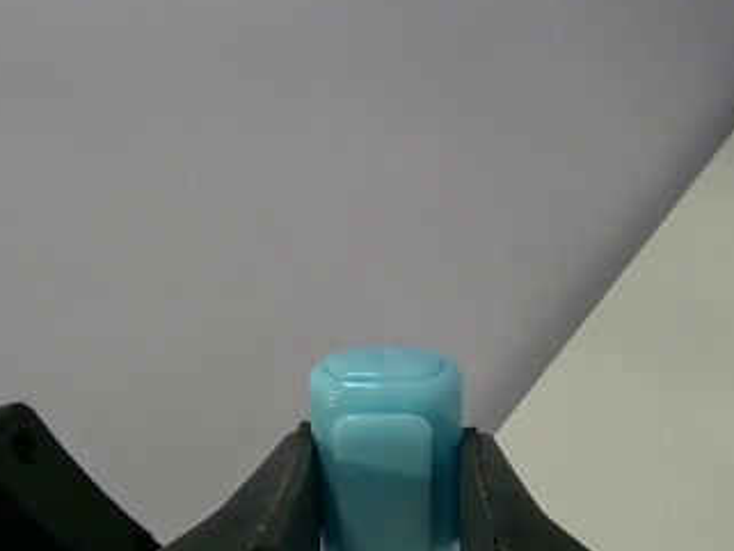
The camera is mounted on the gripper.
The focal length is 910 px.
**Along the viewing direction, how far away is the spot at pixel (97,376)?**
about 56.1 centimetres

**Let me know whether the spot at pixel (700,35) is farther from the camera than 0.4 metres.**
yes

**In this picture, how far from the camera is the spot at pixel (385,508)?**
about 13.4 centimetres

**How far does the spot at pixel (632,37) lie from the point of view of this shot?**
about 63.3 centimetres

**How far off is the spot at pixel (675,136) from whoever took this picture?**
about 66.0 centimetres

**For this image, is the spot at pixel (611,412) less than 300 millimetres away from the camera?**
no

